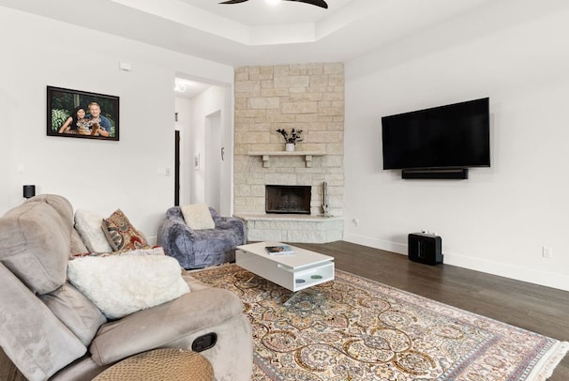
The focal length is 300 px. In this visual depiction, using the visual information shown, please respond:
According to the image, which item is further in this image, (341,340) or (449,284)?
(449,284)

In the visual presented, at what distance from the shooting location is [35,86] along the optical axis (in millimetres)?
3657

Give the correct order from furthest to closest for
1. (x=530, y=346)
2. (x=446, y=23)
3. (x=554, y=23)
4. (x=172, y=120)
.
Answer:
(x=172, y=120)
(x=446, y=23)
(x=554, y=23)
(x=530, y=346)

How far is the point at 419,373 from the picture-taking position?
1.67 meters

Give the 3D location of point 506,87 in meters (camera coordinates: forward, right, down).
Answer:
(3.35, 2.43, -1.12)

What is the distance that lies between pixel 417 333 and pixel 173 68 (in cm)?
472

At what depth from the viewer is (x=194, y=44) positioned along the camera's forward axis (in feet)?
14.8

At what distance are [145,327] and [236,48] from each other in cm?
441

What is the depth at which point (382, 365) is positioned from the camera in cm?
174

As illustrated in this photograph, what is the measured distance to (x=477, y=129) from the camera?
345 cm

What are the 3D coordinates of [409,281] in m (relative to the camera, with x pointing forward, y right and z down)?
(3.20, 1.31, 0.95)

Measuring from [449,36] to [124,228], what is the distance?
432cm

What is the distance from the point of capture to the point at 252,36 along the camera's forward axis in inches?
180

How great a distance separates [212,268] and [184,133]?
196 inches

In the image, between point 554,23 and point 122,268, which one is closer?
point 122,268

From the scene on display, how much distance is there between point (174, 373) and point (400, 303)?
7.05 ft

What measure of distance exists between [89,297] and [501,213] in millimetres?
3871

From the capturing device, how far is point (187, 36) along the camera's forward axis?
4.22 meters

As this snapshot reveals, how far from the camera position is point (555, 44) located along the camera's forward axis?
9.84 ft

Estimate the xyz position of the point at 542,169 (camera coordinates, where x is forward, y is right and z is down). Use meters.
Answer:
(3.09, 2.61, -0.21)

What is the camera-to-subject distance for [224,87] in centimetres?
564

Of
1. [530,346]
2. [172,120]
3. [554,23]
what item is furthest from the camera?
[172,120]

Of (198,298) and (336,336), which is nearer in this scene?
(198,298)
